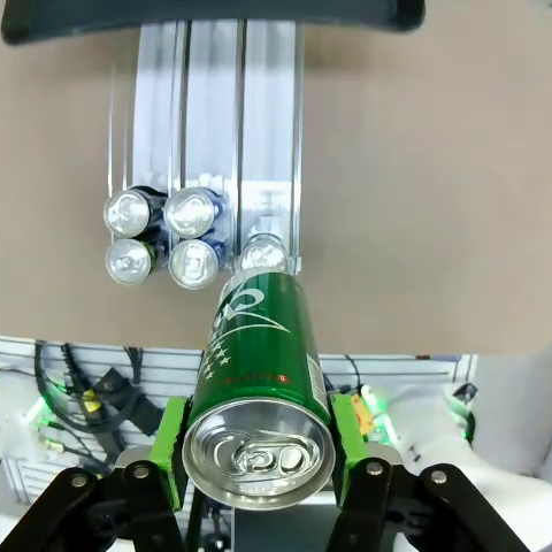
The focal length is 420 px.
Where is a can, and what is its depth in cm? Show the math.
Pixel: (192, 209)
Edge pixels: (176, 193), (211, 228)
Size in the image = sqrt((211 - 176)**2 + (228 - 193)**2) = 49 px
Physical size ~ 5.1 cm
Depth = focal length * physical size / size in the image = 420 * 5.1 / 49 = 43.7 cm
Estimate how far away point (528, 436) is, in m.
1.663
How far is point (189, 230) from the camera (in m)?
0.417
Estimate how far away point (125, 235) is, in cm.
43.5
